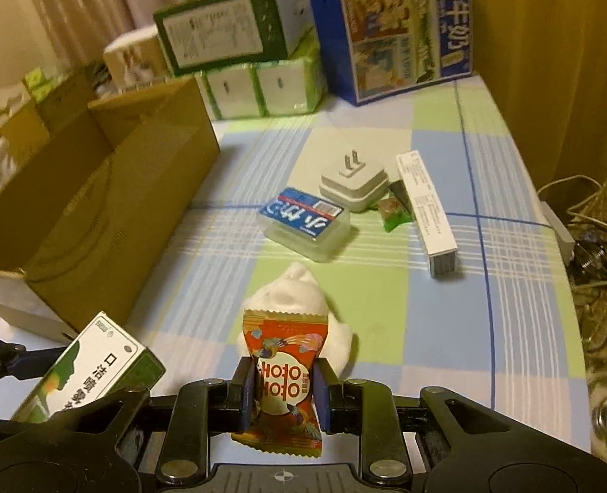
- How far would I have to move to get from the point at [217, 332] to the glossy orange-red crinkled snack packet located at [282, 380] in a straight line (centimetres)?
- Approx. 18.7 centimetres.
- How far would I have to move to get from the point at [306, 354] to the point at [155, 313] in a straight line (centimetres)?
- Approx. 24.4 centimetres.
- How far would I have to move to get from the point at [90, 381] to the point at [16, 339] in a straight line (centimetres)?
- Approx. 28.7 centimetres.
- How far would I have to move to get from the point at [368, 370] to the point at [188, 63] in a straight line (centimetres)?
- Approx. 52.7 centimetres.
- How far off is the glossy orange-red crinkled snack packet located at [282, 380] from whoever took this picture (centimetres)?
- Approx. 13.3 centimetres.
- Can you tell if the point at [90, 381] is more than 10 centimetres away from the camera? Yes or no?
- Yes.
